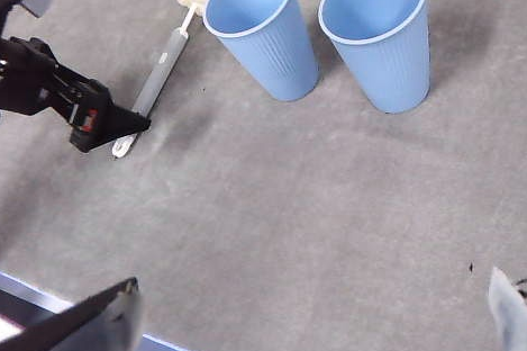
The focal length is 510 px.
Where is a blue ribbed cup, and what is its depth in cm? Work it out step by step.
Position in the image: (372, 10)
Edge pixels: (330, 38), (427, 34)
Apparent size = sqrt((427 - 330)^2 + (38 - 34)^2) = 97 px
Physical size: about 7.4 cm
Depth = focal length * physical size / apparent size = 510 * 7.4 / 97 = 38.9 cm
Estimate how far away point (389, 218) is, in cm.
41.2
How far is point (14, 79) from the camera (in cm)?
40.7
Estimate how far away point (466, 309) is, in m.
0.360
